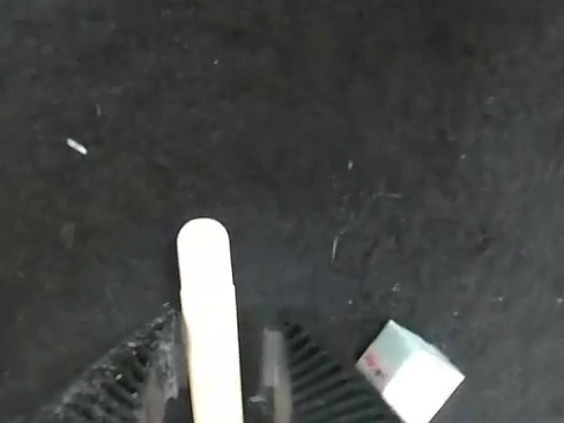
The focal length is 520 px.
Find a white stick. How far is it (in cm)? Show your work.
Pixel: (207, 302)
Edge pixels: (189, 383), (239, 380)
Size in the image = sqrt((239 - 189)^2 + (383 - 380)^2) = 50 px
Physical size: about 1.2 cm
Depth = focal length * physical size / size in the image = 520 * 1.2 / 50 = 12.5 cm
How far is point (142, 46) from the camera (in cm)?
11.0
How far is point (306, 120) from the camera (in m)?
0.118
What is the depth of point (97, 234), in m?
0.121
